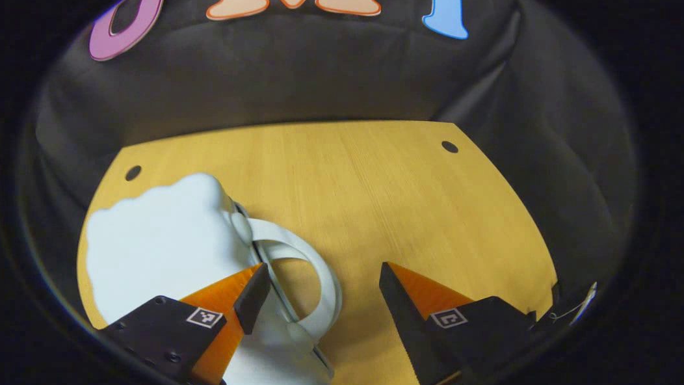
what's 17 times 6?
it's 102

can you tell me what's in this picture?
a two-fingered gripper with black and orange jaws is over a light wooden surface next to a pale, bumpy-edged object with a curved handle-like part, with dark fabric and colourful letter shapes behind.

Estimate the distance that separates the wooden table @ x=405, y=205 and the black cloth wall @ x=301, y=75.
They're about 353 mm apart.

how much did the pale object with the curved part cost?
i can't tell its price from the photo.

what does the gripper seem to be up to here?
it looks like it's reaching for or handling the pale object with the curved part.

